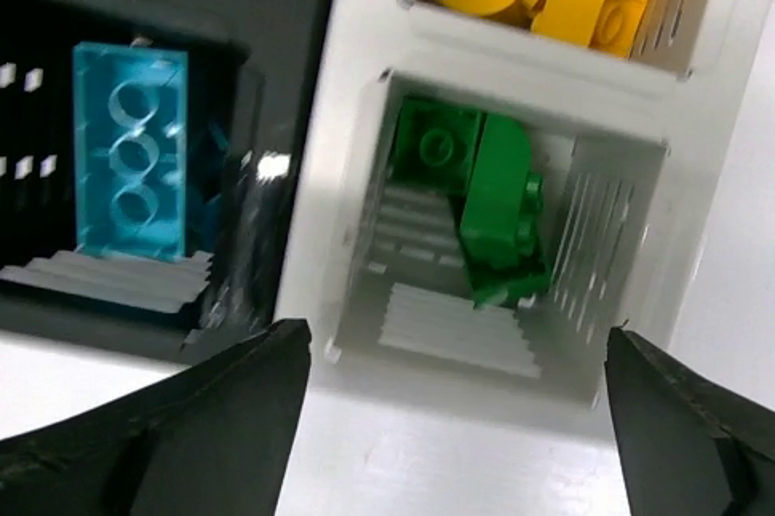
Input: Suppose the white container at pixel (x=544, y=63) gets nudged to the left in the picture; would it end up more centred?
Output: Yes.
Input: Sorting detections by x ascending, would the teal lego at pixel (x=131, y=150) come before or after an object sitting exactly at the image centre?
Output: Before.
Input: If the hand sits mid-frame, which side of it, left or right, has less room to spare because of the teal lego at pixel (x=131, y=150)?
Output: Left.
